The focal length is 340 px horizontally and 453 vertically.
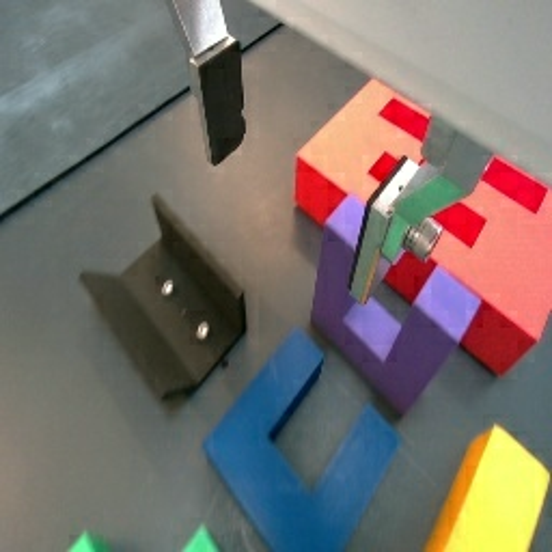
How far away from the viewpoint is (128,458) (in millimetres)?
258

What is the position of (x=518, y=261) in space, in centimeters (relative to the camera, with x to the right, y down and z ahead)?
(20.3, -0.8, 27.2)

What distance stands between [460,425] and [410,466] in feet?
0.168

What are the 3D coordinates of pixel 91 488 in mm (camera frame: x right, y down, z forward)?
(-133, 119, 249)

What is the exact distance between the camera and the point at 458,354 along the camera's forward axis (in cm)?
29.6

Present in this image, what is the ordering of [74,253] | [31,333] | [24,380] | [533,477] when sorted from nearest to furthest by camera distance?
[533,477] → [24,380] → [31,333] → [74,253]

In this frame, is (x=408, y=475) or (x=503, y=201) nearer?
(x=408, y=475)

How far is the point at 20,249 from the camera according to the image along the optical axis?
0.348m

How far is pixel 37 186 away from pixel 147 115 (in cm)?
14.7

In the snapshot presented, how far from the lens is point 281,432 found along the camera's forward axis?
0.875 ft

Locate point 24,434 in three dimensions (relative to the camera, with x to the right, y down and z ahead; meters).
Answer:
(-0.196, 0.095, 0.266)

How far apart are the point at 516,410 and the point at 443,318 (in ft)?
0.463

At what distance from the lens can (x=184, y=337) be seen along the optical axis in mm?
297

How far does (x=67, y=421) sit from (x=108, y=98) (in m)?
0.298

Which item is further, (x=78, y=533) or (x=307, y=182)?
(x=307, y=182)

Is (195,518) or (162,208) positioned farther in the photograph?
(162,208)

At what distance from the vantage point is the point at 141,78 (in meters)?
0.438

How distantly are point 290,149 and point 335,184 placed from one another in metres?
0.122

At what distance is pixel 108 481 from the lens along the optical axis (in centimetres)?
25.1

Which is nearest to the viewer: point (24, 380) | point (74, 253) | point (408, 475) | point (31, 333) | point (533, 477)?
point (533, 477)

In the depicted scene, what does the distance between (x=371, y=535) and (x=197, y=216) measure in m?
0.274

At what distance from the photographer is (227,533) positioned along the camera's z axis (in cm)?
23.6

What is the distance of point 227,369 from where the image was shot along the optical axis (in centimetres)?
29.0
